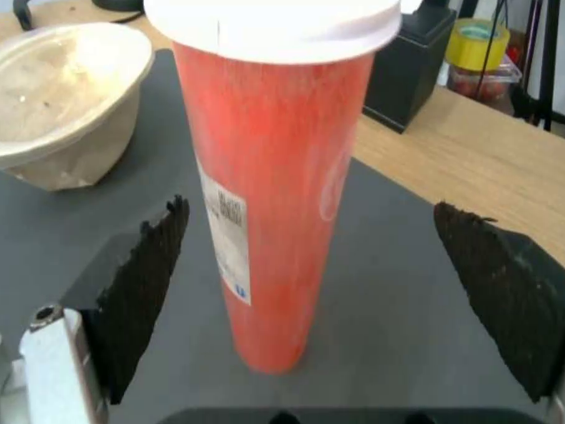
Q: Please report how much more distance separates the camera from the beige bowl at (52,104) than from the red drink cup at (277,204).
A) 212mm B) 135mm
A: A) 212mm
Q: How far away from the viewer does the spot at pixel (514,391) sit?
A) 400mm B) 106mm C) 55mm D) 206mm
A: D) 206mm
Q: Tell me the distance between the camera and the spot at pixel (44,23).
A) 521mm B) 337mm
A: A) 521mm
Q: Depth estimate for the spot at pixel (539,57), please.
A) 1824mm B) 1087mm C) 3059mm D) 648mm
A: A) 1824mm
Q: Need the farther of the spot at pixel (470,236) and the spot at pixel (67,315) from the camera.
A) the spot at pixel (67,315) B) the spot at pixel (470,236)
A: B) the spot at pixel (470,236)
